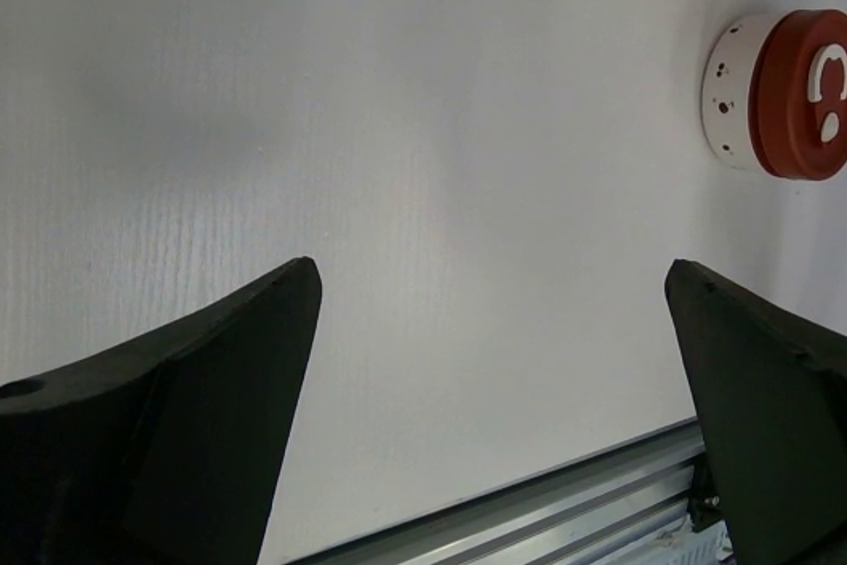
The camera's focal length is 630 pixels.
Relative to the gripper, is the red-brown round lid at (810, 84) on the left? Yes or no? no
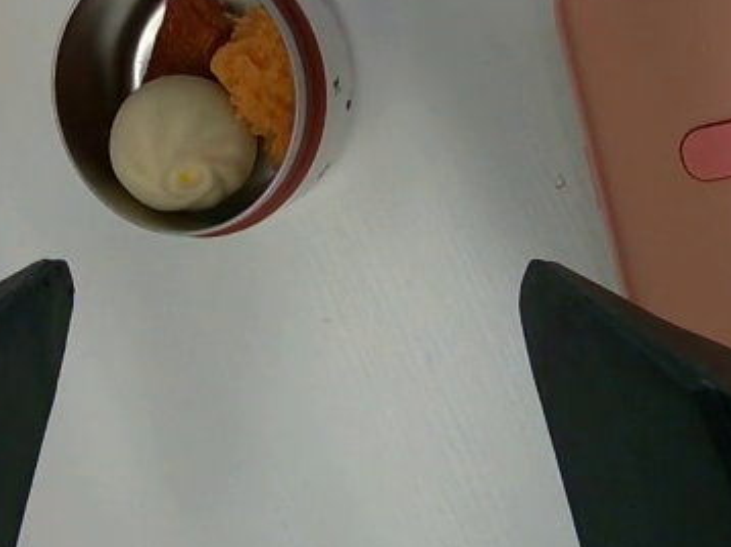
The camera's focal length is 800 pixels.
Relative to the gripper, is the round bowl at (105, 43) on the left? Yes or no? yes
